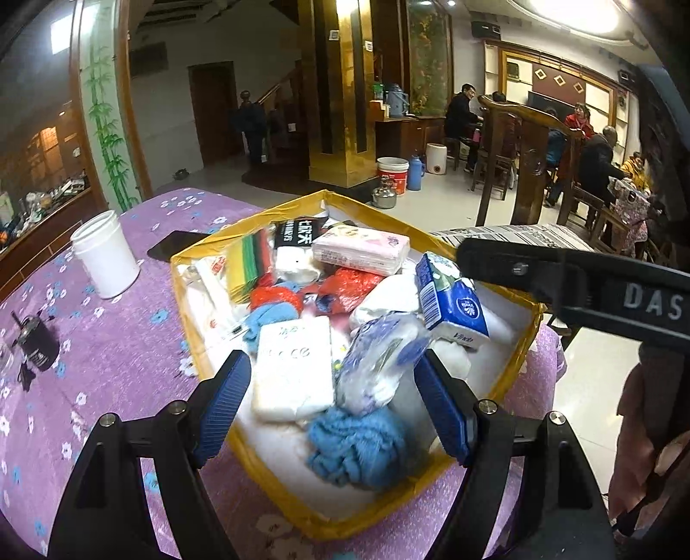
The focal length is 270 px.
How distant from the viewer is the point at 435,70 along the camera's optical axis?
9.316ft

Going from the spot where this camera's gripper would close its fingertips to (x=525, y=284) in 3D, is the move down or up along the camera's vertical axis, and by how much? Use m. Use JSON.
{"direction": "up", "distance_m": 0.034}

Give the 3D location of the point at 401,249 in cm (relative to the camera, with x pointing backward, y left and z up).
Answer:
(-22.2, -6.0, 2.9)

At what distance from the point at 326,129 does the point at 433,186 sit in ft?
4.72

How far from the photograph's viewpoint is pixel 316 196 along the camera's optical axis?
1.194ft

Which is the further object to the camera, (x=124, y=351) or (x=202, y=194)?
(x=202, y=194)

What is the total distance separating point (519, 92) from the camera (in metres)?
2.73

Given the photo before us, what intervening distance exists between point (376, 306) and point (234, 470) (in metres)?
0.15

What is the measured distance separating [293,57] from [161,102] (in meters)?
2.59

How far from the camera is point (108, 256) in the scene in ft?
0.88

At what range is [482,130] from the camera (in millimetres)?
2382

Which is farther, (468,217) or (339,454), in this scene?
(468,217)

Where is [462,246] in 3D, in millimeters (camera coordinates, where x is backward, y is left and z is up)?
(-108, -59, 16)

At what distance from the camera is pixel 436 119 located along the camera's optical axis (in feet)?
10.08

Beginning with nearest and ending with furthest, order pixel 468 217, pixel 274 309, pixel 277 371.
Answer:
pixel 277 371 < pixel 274 309 < pixel 468 217

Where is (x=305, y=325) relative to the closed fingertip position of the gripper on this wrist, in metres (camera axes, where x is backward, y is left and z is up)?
(-0.043, 0.017, 0.006)

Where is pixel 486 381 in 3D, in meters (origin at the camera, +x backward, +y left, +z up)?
(-0.164, -0.116, -0.073)

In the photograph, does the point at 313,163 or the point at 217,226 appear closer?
the point at 217,226

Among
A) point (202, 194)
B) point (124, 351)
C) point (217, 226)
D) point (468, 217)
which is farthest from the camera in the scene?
point (468, 217)

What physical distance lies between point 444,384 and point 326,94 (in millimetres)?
2224

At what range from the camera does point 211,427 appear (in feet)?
0.23

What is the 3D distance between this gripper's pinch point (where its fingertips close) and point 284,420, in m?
0.05

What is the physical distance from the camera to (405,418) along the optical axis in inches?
5.19

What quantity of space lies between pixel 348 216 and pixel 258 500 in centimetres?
32.6

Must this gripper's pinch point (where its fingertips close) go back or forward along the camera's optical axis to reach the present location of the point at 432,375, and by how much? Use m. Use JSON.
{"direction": "back", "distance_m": 0.038}

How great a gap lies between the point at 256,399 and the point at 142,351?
17.1 centimetres

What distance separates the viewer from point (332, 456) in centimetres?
12.1
